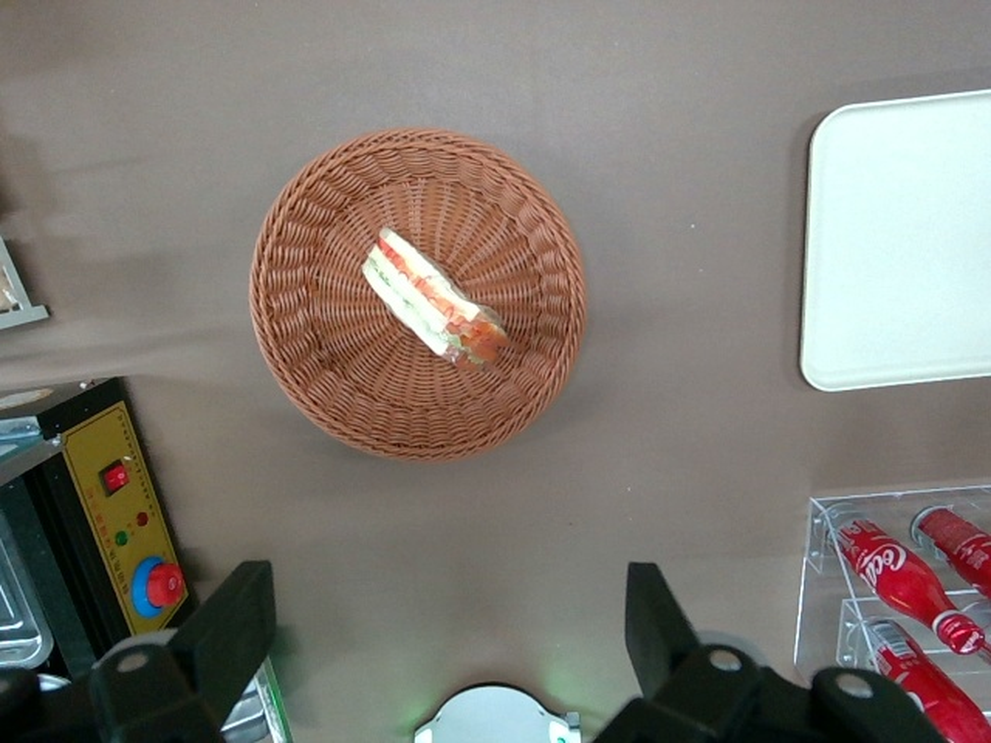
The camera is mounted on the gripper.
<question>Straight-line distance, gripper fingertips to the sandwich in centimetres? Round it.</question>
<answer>34 cm.</answer>
